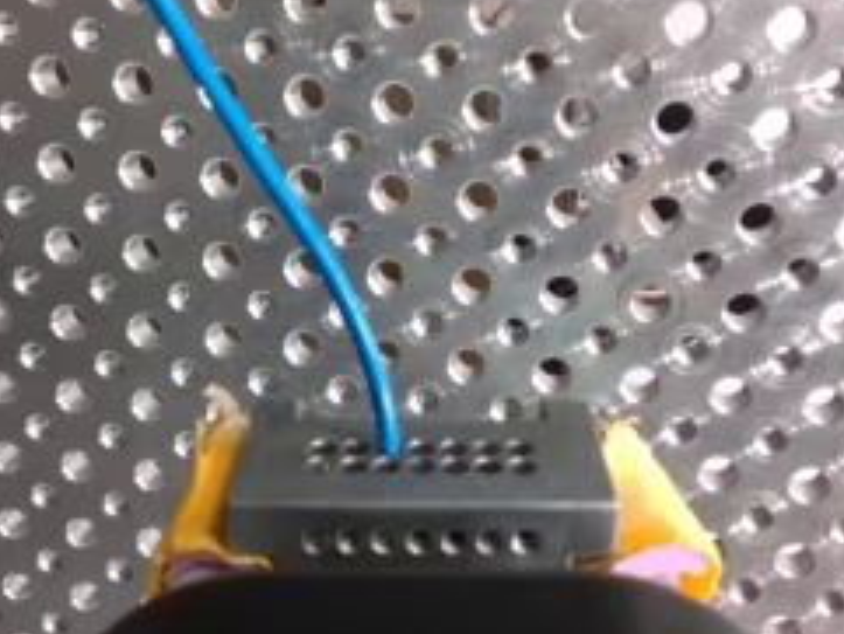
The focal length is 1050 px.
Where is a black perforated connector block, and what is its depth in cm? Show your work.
Location: (495, 495)
Opposite edges: (232, 486), (611, 486)
Span in pixels = 611 − 232 = 379 px
True span ≈ 4.3 cm
Distance = focal length × true span ÷ span in pixels = 1050 × 4.3 ÷ 379 = 11.9 cm
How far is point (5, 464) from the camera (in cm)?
28.4
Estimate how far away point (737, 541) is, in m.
0.25
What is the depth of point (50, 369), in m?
0.27
